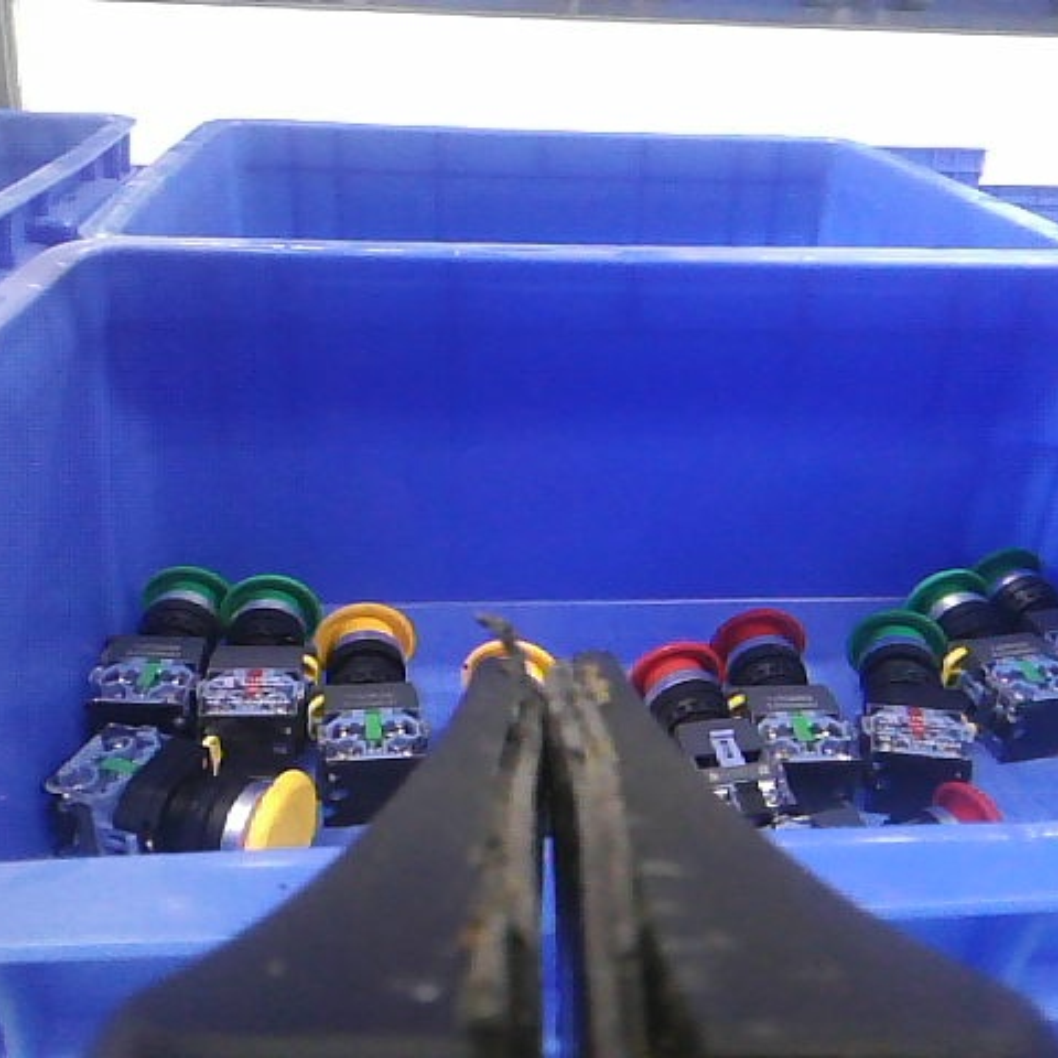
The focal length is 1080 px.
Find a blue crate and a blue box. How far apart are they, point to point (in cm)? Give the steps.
Blue crate: pixel (270, 181), depth: about 71.0 cm
Blue box: pixel (598, 430), depth: about 44.5 cm
Gap in the image plane: about 26.6 cm
Depth gap = 71.0 - 44.5 = 26.5 cm
Distance = sqrt(gap in the image plane^2 + depth gap^2) = sqrt(26.6^2 + 26.5^2) = 37.5 cm
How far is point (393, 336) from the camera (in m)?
0.419
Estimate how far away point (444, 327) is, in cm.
41.9
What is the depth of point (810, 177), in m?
0.746
